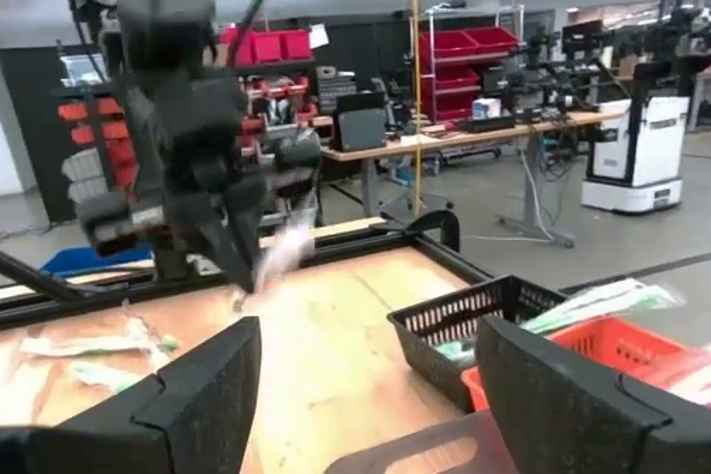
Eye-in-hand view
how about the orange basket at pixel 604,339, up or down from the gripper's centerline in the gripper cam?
Down

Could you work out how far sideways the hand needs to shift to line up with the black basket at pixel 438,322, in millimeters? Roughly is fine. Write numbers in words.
Right by ninety-nine millimetres

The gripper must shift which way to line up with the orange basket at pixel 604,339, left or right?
Right

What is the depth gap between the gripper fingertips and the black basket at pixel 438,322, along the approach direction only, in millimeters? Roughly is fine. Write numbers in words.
Two hundred ninety-one millimetres

